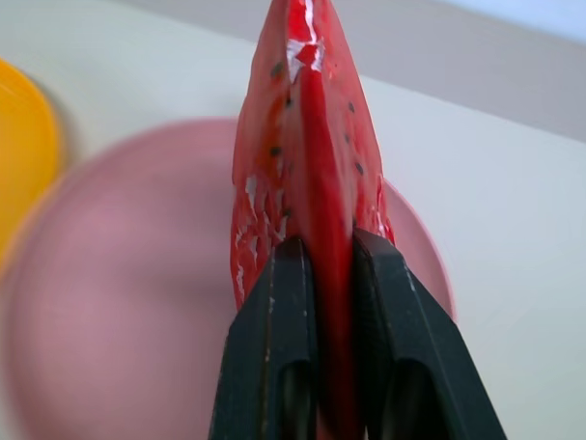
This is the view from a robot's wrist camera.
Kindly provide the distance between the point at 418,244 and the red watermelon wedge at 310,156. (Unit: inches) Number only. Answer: 6
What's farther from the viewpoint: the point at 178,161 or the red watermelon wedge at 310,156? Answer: point at 178,161
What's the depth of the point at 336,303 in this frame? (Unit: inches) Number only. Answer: 3
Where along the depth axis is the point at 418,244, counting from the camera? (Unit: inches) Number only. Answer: 9
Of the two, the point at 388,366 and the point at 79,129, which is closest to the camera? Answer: point at 388,366
